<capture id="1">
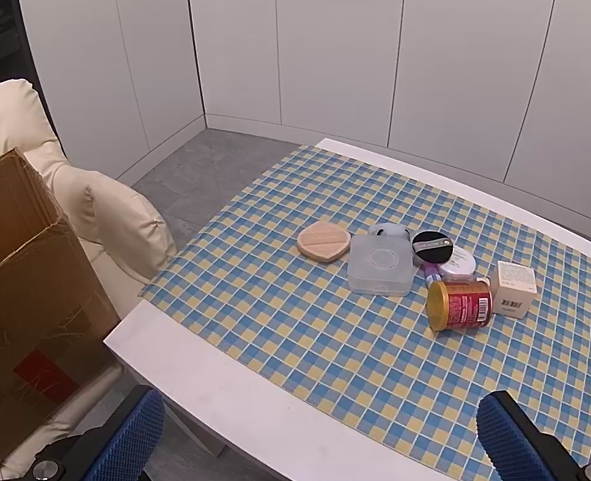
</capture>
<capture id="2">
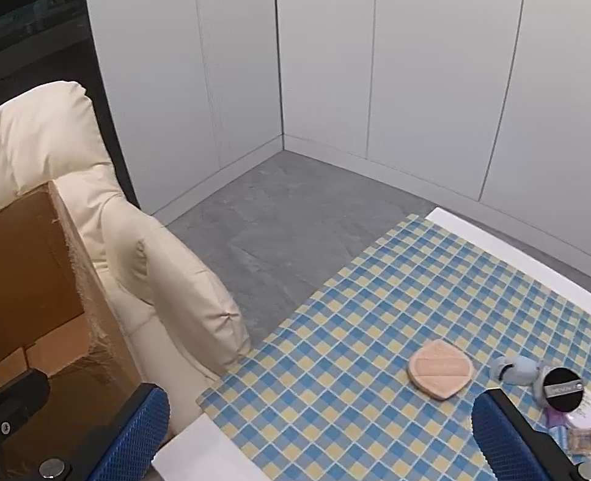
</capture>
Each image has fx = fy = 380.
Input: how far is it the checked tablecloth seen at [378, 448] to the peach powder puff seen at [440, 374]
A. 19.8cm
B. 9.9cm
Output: B.
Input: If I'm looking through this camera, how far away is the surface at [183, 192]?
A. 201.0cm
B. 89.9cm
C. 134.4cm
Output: C.
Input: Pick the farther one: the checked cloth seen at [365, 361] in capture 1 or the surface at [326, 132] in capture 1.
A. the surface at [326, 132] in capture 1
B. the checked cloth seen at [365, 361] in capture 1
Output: A.
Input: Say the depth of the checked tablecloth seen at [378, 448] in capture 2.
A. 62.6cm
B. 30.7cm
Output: B.
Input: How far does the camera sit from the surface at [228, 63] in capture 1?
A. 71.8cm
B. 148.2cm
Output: B.
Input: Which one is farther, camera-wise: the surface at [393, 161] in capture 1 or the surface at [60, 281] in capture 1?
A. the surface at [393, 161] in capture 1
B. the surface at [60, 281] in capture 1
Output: A.
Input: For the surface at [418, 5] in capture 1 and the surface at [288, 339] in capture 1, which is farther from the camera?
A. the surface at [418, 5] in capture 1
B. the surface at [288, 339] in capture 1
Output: A.
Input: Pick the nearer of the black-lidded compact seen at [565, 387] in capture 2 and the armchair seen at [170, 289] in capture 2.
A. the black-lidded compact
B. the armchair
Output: A.
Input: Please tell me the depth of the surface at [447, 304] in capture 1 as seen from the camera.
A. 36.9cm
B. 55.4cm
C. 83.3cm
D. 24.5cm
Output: A.
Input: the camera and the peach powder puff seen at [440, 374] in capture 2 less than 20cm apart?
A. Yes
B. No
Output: B.
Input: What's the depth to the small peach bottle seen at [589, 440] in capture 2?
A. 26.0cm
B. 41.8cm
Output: A.
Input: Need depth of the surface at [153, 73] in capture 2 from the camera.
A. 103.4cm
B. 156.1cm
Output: A.
